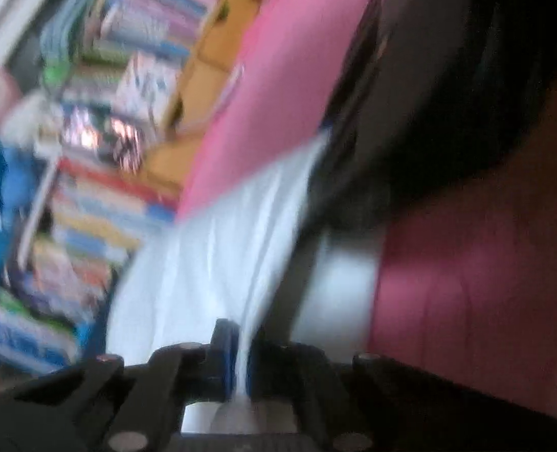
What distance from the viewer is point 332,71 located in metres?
0.28

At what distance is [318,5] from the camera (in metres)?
0.38

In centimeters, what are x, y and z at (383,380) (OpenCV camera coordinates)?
(2.4, 3.4, 7.9)

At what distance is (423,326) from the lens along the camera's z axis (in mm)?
129

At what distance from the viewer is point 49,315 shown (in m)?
0.51

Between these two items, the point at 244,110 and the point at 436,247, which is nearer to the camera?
the point at 436,247

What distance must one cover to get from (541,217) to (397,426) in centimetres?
8.3

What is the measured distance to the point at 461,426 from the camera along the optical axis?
2.32 inches

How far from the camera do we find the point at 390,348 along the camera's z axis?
0.452 feet

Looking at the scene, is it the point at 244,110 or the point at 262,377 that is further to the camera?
the point at 244,110

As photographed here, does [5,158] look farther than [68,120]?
No

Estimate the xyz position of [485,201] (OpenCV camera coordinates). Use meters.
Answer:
(0.075, -0.009, 0.123)

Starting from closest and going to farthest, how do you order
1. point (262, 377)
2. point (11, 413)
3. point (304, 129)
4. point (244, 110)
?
1. point (11, 413)
2. point (262, 377)
3. point (304, 129)
4. point (244, 110)

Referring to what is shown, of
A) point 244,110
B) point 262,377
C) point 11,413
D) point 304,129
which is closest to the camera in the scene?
point 11,413

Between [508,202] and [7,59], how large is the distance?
92.3 cm

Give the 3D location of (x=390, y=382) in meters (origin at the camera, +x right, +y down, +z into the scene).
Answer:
(0.026, 0.035, 0.078)

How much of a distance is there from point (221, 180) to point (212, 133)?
18.3 cm

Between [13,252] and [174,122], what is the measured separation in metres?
0.35

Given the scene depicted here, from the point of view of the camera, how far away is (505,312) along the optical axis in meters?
0.10

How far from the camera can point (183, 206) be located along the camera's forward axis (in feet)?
1.94

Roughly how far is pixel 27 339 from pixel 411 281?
579mm

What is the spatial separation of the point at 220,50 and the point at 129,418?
0.69 metres

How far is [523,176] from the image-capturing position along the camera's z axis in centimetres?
11.1
